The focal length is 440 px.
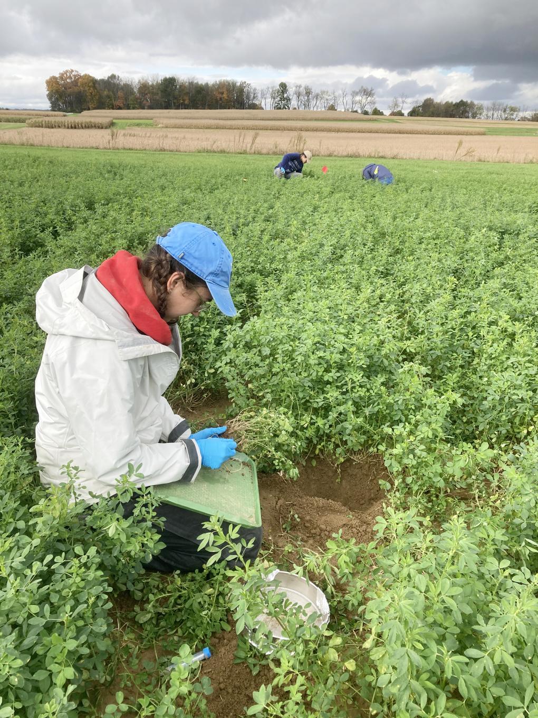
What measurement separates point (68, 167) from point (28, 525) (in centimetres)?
1545

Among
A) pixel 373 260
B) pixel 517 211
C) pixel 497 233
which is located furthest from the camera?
pixel 517 211

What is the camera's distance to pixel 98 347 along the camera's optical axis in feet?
6.68

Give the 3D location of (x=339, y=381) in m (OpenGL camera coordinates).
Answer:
(0.54, -0.17, -3.35)

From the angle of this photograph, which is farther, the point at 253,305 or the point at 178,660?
the point at 253,305

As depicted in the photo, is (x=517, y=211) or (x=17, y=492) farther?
(x=517, y=211)

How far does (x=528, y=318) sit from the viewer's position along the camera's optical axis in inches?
170

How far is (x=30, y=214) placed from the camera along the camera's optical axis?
23.5 feet

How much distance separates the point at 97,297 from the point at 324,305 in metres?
2.18

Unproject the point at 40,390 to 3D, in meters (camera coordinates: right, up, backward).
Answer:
(-1.17, -0.16, -2.25)

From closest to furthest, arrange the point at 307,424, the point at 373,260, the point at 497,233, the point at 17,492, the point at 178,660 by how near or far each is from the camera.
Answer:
the point at 178,660 → the point at 17,492 → the point at 307,424 → the point at 373,260 → the point at 497,233

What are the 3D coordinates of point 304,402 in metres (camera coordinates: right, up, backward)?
(0.28, -0.34, -3.48)

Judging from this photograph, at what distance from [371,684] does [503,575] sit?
0.67 metres

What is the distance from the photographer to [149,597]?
7.27ft

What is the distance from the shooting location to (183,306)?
2.30 metres

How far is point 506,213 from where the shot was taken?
8.91m

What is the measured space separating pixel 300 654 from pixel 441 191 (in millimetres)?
12472

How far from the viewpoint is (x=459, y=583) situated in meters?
1.55

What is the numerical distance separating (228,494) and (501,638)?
5.15ft

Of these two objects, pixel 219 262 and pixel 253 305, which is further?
pixel 253 305

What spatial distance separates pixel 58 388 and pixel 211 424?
5.04 feet

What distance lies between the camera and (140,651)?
2.04 meters

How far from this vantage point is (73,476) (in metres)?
2.03
